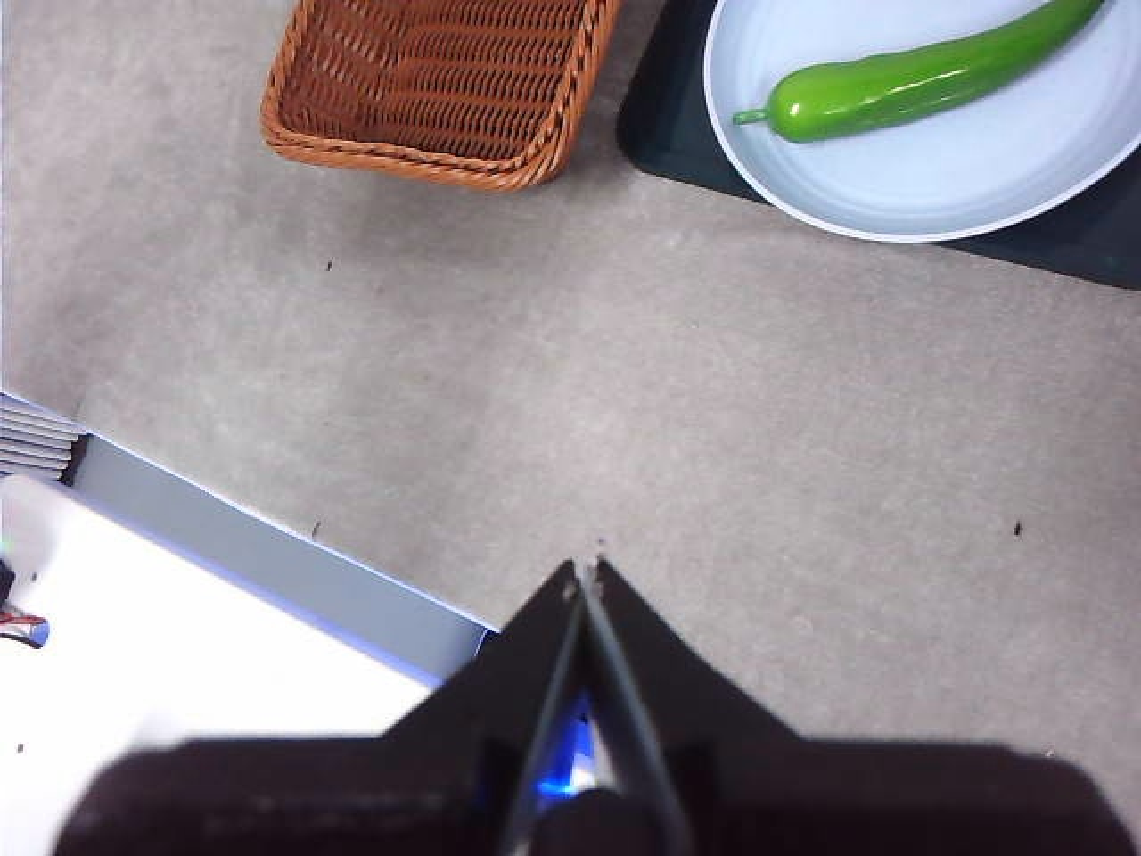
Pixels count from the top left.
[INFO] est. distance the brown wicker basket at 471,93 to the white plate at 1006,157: 27.7 centimeters
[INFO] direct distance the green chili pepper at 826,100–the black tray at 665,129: 9.1 centimeters
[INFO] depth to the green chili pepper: 35.1 centimeters
